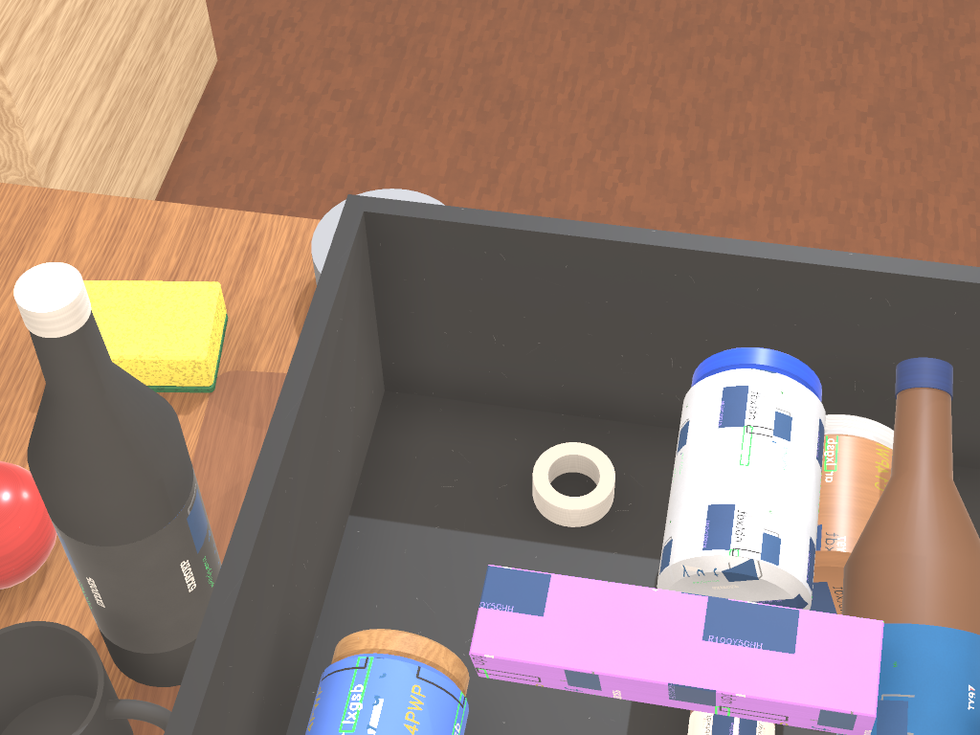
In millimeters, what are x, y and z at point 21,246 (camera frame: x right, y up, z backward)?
(-339, 88, -1105)

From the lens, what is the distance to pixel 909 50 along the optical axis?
8.291 feet

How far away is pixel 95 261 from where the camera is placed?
1094mm

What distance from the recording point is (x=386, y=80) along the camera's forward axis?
2.50m

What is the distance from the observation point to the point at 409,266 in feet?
2.99

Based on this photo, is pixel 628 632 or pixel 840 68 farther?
pixel 840 68

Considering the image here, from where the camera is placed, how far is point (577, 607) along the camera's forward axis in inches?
29.03

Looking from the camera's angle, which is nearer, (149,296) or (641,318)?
(641,318)

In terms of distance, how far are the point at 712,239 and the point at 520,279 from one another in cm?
11.7

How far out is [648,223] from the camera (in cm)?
228.6

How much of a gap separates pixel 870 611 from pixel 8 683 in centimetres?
46.5

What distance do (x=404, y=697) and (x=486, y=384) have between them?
261 millimetres

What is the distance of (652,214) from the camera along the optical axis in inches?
90.44

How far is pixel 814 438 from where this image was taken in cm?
81.8

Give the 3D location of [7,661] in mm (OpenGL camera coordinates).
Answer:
(-262, -160, -828)

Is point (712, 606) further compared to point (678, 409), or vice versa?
point (678, 409)

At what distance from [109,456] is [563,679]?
0.24 m
